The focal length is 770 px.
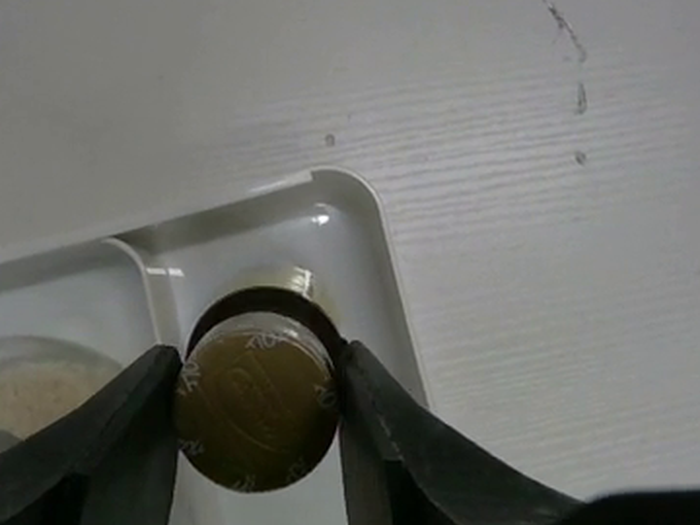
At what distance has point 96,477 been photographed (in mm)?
82

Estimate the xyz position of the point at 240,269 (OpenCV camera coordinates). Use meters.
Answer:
(-0.040, 0.002, 0.279)

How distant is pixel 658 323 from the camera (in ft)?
0.954

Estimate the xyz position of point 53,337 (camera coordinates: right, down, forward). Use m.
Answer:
(-0.108, 0.027, 0.271)

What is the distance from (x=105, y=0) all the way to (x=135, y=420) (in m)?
0.228

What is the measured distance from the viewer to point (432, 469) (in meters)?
0.086

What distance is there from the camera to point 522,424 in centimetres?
28.5

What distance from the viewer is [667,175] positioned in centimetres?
29.4

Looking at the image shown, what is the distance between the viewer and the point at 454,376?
11.18 inches

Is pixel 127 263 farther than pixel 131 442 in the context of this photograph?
Yes

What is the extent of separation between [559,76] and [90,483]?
256 mm

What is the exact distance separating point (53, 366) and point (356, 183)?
0.126 m

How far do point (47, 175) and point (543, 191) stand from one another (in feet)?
0.605

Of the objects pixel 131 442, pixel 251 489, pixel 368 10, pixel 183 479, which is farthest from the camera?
pixel 368 10

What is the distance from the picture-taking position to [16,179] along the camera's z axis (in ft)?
0.911

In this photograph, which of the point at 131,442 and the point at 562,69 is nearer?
the point at 131,442

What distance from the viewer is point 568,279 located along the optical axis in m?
0.289

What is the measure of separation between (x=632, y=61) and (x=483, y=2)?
60mm

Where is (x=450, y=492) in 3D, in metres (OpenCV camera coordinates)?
(0.010, 0.023, 0.077)

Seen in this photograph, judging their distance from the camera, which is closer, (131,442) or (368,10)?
(131,442)

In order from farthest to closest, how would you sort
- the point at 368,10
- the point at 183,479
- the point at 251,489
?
the point at 368,10
the point at 183,479
the point at 251,489

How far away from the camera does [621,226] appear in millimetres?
292

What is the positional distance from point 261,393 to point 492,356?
17.4cm
